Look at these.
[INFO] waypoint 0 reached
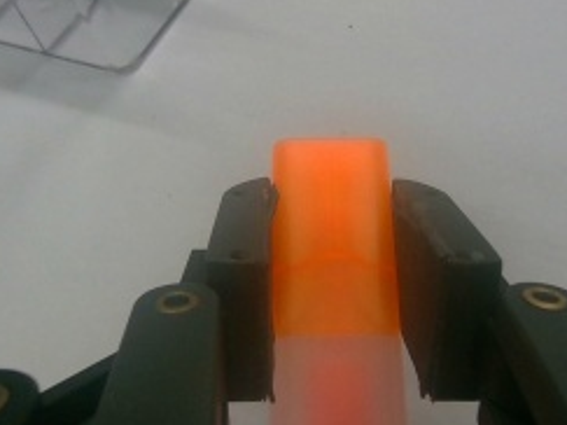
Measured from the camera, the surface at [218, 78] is 20.9 centimetres away.
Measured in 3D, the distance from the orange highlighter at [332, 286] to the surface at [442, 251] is 2.2 centimetres.
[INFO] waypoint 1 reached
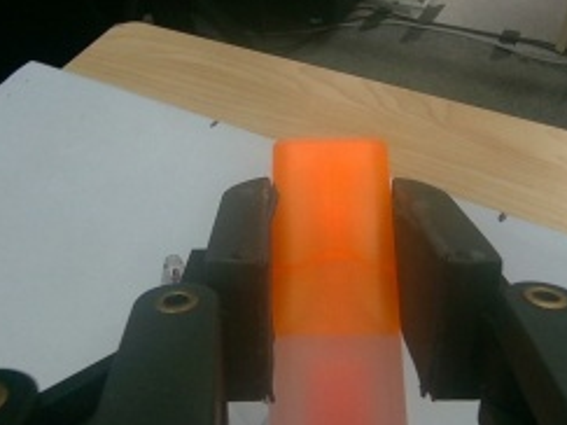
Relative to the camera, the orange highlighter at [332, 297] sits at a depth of 9.0 centimetres.
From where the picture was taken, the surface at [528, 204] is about 30.6 centimetres away.
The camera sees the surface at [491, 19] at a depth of 154.0 centimetres.
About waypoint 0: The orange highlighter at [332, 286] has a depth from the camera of 9.1 centimetres.
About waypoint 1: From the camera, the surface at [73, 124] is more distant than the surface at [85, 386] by 31.0 centimetres.
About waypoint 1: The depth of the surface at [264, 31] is 155.3 centimetres.
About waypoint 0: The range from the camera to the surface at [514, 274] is 15.3 centimetres.
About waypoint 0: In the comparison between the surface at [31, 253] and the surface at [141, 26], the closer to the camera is the surface at [31, 253].
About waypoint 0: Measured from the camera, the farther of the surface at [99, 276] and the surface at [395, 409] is the surface at [99, 276].
